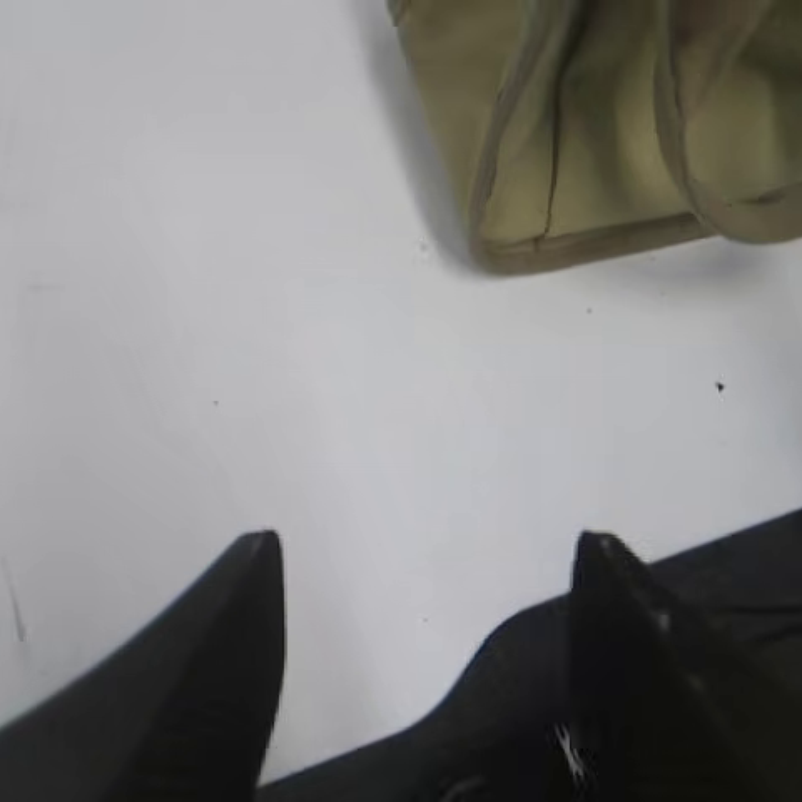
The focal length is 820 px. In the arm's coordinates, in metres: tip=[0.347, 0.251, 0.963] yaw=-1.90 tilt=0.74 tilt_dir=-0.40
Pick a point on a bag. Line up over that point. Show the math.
Bag: at (605, 129)
Spot straight below the gripper: (384, 664)
Error right in the image ~ 0.092 m
Error up in the image ~ 0.222 m
Image right, in the arm's axes = (cos(yaw), sin(yaw)) = (cos(-1.90), sin(-1.90)) = (-0.323, -0.946)
Image up, in the arm's axes = (-sin(yaw), cos(yaw)) = (0.946, -0.323)
Move = error right * image right + error up * image up = 0.092 * (-0.323, -0.946) + 0.222 * (0.946, -0.323) = (0.180, -0.159) m
Goal = tip + move = (0.347, 0.251) + (0.180, -0.159) = (0.527, 0.092) m
Distance to move = sqrt(0.180**2 + (-0.159)**2) = 0.240 m
Lined up to begin with (within 0.02 m)? 0.240 >= 0.02, so no
